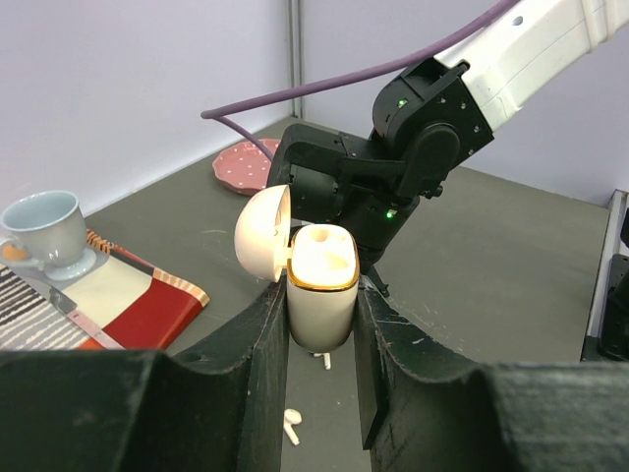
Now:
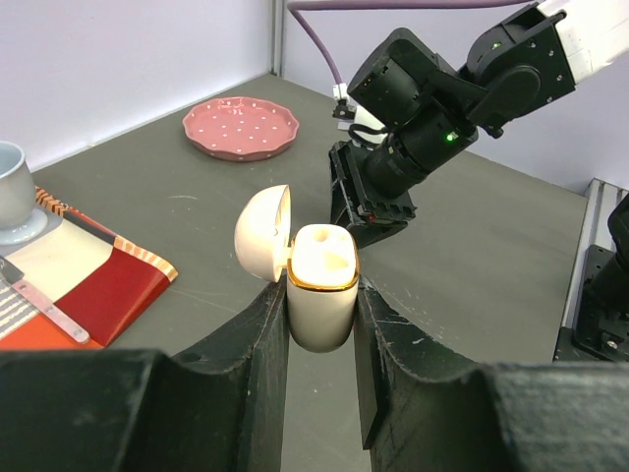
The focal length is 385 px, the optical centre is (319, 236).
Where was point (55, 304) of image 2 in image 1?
[103, 330]
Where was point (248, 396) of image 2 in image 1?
on the gripper
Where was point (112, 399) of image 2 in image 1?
on the gripper
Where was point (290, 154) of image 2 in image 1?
hidden
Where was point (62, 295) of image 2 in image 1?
[109, 322]
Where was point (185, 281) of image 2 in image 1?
[216, 306]
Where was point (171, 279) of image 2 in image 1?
[203, 304]
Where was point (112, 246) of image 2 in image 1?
[151, 277]
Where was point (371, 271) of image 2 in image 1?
[390, 290]
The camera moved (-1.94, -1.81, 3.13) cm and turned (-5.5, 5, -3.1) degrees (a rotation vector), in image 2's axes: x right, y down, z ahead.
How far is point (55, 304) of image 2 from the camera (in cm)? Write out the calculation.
In image 1: (103, 330)
Lens distortion: small
Corrected for the turn = (103, 330) rotated by (5.5, -5, 3.1) degrees = (57, 283)
Shift in y = 283 − 304 = -21 px
Pixels from centre = 283 − 236 = 47 px
Depth = (focal length × move down − pixels from centre × move ahead) / shift = (385 × (-1.81) − 47 × 3.13) / (-21) = (-696.85 − 147.11) / (-21) = -843.96 / (-21) = 40.2 cm
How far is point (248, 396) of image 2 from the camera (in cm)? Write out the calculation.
In image 1: it moves with the camera, so can't triangulate
Depth by eye ≈ 6.2 cm
